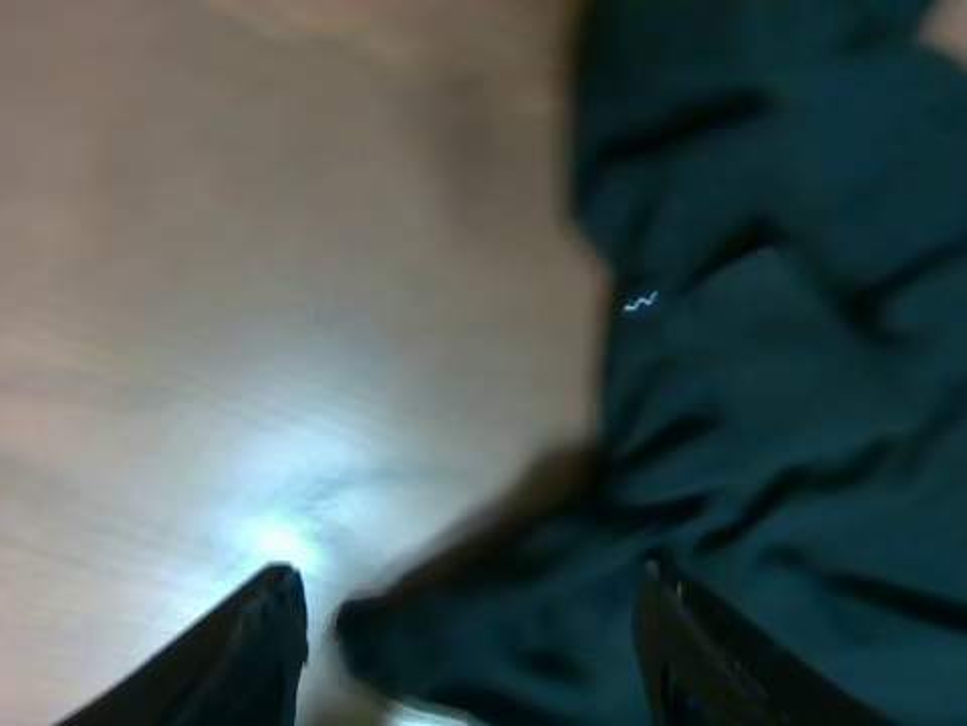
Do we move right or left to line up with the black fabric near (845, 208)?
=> right
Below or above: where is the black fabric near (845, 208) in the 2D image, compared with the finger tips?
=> above
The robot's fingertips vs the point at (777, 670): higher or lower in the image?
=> higher
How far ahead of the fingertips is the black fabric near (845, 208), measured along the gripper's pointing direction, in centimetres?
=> 27 cm
